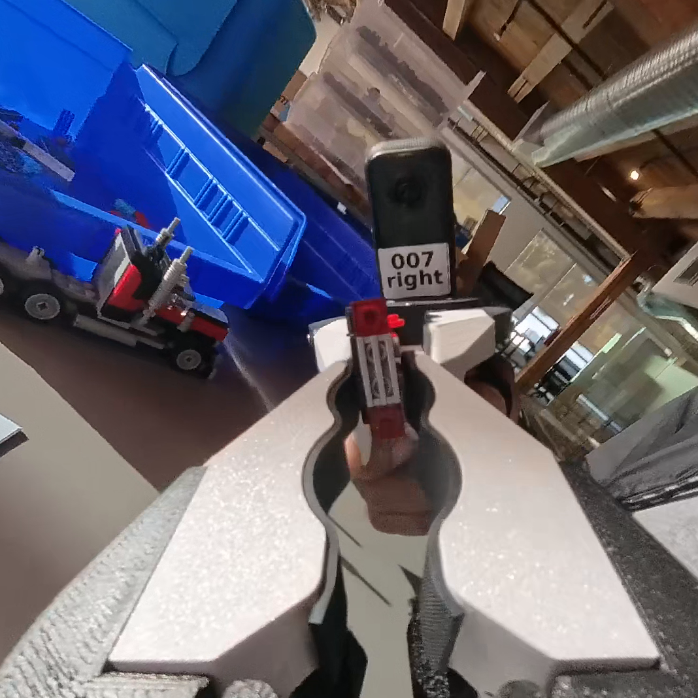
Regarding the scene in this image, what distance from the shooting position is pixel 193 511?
8.5 centimetres

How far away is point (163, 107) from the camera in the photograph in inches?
20.16

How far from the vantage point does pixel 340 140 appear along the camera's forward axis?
5.918ft

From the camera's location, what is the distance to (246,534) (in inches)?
3.11

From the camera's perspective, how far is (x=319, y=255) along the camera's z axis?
0.696 metres

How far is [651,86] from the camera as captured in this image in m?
3.374

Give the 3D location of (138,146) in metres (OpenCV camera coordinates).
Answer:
(-0.184, -0.172, 0.516)

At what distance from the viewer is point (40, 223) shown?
292mm

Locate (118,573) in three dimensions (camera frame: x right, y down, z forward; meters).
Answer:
(-0.032, 0.033, 0.074)

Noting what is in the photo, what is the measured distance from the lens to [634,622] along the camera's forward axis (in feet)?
0.200

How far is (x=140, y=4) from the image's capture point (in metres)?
0.627
